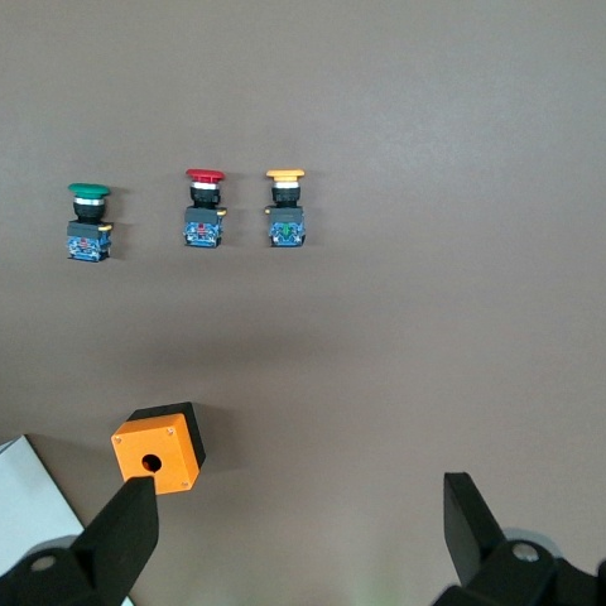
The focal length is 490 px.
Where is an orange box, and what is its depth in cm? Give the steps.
Position in the image: (157, 445)
Edge pixels: (147, 409), (169, 492)
Apparent span = √((169 - 147)² + (492 - 409)²) = 86 px
Physical span ≈ 9.7 cm
Distance = focal length · physical span / apparent span = 490 · 9.7 / 86 = 55.3 cm
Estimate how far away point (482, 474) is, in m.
0.594
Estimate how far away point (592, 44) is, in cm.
47.8
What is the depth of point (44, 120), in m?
0.504
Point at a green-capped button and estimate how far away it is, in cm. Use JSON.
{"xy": [83, 190], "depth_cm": 49.2}
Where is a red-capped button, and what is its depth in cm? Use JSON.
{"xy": [201, 176], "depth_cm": 48.6}
